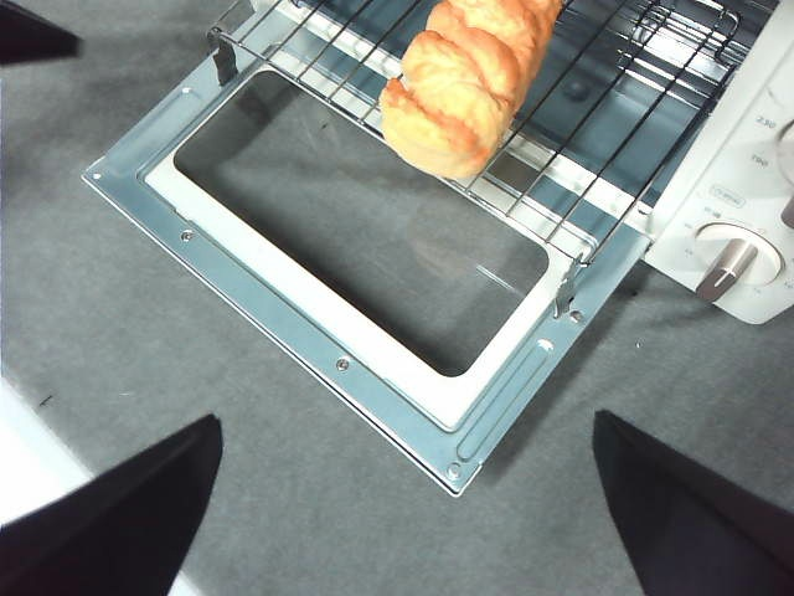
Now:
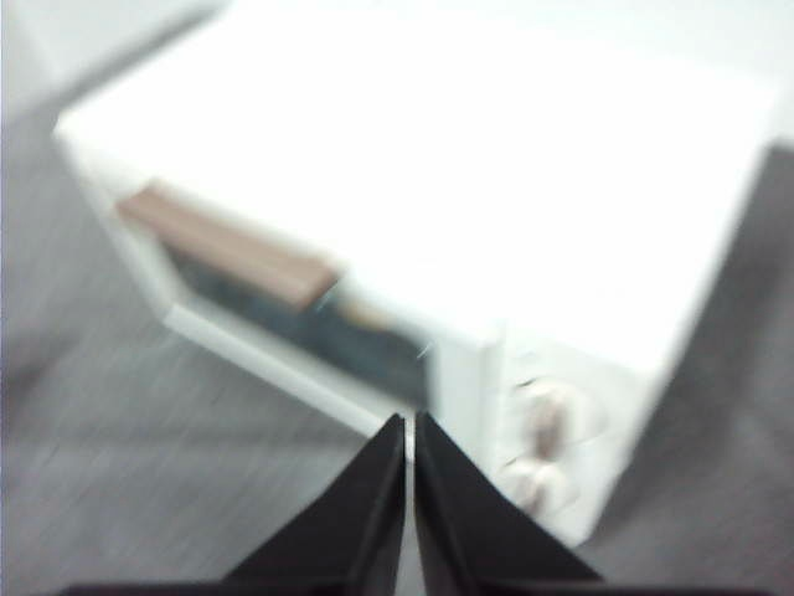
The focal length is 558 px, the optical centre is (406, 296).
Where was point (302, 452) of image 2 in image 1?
[425, 198]
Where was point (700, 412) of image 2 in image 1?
out of view
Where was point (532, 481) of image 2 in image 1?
[740, 251]
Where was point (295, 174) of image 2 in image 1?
out of view
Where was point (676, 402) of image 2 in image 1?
out of view
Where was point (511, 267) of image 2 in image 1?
out of view
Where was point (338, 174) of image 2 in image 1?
out of view
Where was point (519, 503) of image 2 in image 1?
[713, 275]
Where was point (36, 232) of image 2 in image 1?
out of view
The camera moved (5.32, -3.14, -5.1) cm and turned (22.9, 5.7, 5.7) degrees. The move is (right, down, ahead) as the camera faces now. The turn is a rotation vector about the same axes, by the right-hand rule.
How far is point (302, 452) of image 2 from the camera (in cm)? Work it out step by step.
Same point in image 1: (425, 198)
Lens distortion: small
With the camera's turn undone = (425, 198) rotated by (-22.9, -5.7, -5.7) degrees = (370, 425)
Shift in x = 370 - 302 = 68 px
Pixels from centre = 370 - 406 = -36 px
Depth = (focal length × move right - pixels from centre × move ahead) / shift = (558 × 5.32 - (-36) × (-5.1)) / 68 = (2968.56 - 183.6) / 68 = 2784.96 / 68 = 41.0 cm
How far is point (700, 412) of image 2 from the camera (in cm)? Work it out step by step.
Same point in image 1: out of view, so can't triangulate
Estimated depth ≈ 40.8 cm
